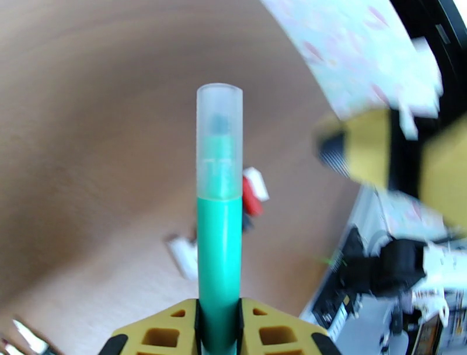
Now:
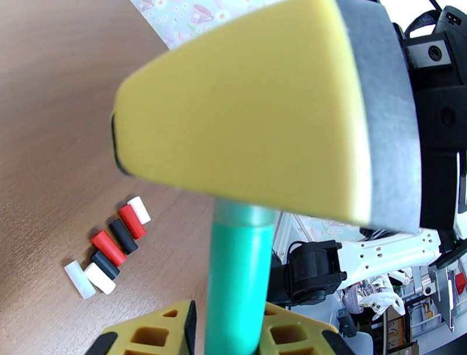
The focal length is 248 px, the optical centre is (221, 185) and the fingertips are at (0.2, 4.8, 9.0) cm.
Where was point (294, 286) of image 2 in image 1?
[380, 275]
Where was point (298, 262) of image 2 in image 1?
[392, 254]
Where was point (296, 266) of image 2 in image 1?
[390, 258]
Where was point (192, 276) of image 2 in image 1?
[291, 256]
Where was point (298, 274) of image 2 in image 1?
[388, 265]
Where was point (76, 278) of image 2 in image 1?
[181, 254]
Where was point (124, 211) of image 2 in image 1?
[241, 184]
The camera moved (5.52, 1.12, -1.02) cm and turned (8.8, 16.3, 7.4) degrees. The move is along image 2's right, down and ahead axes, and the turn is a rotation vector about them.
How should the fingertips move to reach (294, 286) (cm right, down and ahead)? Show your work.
Same point in image 1: (380, 275)
Lens distortion: too large to triangulate
Depth by eye ≈ 30.5 cm
Right of the camera ≈ 9.9 cm
Down from the camera ≈ 13.7 cm
From the fingertips = (right, down, depth) − fingertips = (9.9, 13.7, 30.5) − (0.2, 4.8, 9.0) = (9.7, 8.9, 21.5) cm
Between the fingers? no
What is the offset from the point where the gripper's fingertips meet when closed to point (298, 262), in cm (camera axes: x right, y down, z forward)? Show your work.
Same point in image 1: (392, 254)
Lens distortion: too large to triangulate
Depth by eye ≈ 31.8 cm
Right of the camera ≈ 10.7 cm
Down from the camera ≈ 10.6 cm
From the fingertips = (right, down, depth) − fingertips = (10.7, 10.6, 31.8) − (0.2, 4.8, 9.0) = (10.5, 5.8, 22.8) cm
Between the fingers? no
